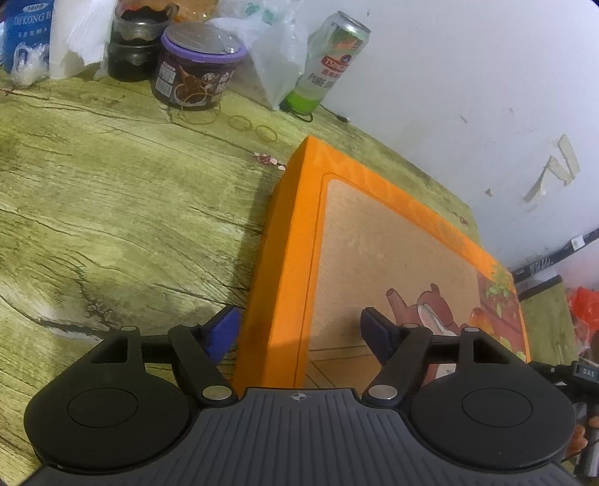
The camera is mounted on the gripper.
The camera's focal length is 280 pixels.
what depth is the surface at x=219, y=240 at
229 millimeters
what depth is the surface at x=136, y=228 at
194 millimeters
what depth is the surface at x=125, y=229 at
189 millimeters
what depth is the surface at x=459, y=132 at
435 millimeters
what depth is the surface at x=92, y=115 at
211 millimeters
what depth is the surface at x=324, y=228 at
177 millimeters
